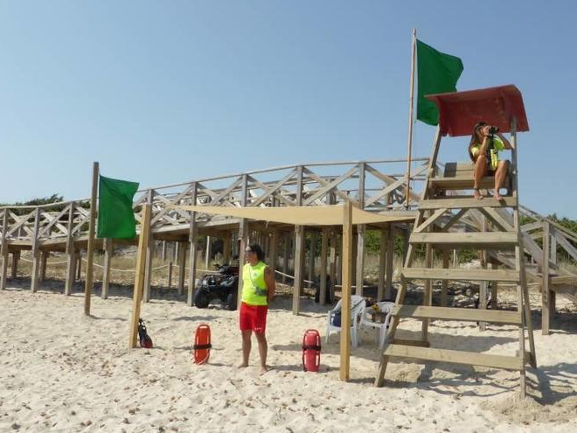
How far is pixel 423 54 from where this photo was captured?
7.09 m

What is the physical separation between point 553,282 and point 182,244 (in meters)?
9.86

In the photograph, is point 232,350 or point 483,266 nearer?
point 232,350

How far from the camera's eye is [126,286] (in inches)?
582

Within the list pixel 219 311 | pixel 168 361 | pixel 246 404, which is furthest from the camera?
pixel 219 311

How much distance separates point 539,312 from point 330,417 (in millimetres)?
7115

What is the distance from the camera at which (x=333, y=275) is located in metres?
11.0

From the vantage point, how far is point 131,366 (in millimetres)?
5807

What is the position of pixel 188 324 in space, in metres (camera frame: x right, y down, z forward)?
(-1.65, 1.79, 8.48)

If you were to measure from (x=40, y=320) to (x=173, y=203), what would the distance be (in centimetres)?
379

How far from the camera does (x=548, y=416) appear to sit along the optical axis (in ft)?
13.1

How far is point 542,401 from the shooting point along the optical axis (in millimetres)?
4361

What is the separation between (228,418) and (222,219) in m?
7.03

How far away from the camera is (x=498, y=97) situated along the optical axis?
514 cm

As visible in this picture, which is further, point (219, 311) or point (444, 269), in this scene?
point (219, 311)

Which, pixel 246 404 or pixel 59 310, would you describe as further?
pixel 59 310

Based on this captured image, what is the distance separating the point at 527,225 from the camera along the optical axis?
7.91 m

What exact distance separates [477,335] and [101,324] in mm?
6059

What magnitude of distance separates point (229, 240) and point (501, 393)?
11.2 meters

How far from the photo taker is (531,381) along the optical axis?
4877mm

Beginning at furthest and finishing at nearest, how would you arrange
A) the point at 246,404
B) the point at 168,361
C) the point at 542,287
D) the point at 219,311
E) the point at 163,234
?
1. the point at 163,234
2. the point at 219,311
3. the point at 542,287
4. the point at 168,361
5. the point at 246,404

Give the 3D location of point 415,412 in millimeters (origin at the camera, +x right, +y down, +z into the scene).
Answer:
(1062, 1634, 4153)

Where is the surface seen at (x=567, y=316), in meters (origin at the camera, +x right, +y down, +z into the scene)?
(5.23, 1.87, 9.16)
